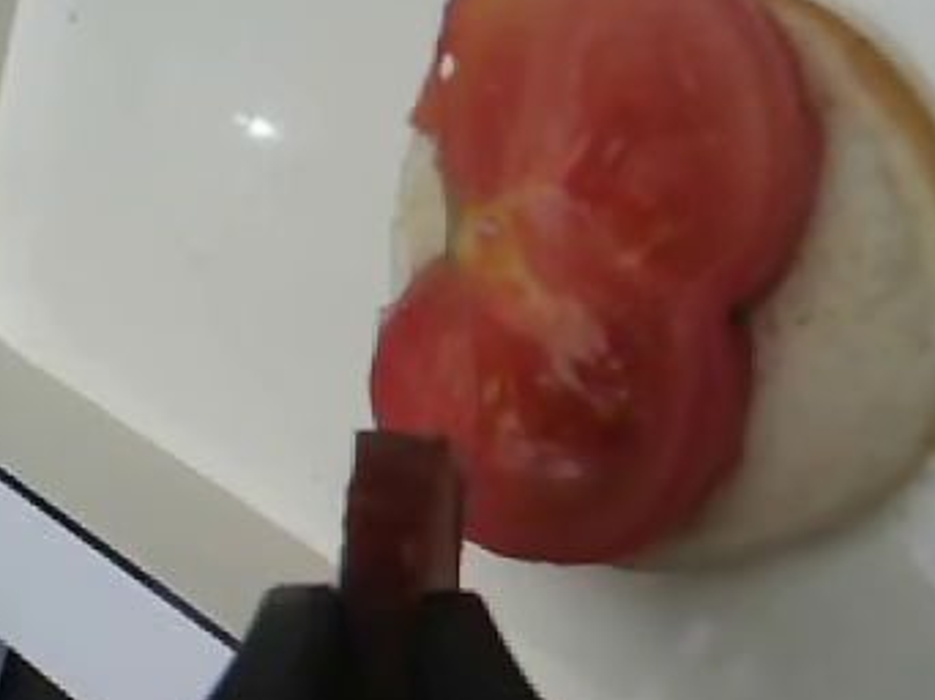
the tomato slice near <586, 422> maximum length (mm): 56
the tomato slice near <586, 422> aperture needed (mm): 39
